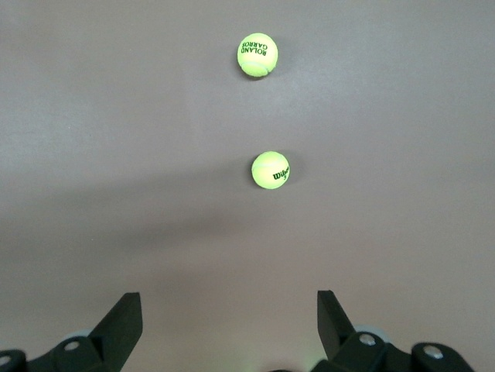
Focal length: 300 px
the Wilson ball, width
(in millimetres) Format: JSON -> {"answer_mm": 67}
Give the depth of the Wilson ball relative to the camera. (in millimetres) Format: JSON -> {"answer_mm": 517}
